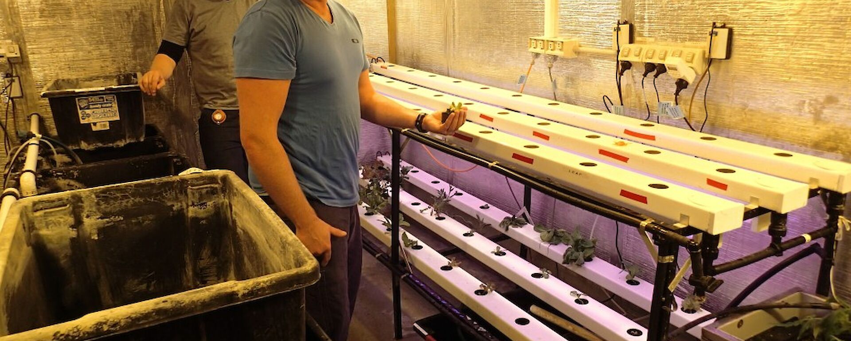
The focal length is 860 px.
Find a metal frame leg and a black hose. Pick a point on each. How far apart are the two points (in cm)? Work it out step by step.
Metal frame leg: pixel (829, 241), depth ~ 231.2 cm
Black hose: pixel (774, 272), depth ~ 239.9 cm
Difference across the image ~ 14.6 cm
Depth difference = 239.9 - 231.2 = 8.7 cm
Total distance = sqrt(difference across the image**2 + depth difference**2) = sqrt(14.6**2 + 8.7**2) = 17.0 cm
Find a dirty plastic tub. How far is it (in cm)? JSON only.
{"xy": [111, 171], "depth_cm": 302.8}
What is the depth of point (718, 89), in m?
2.651
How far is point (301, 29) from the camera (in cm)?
220.3
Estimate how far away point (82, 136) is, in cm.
334.0
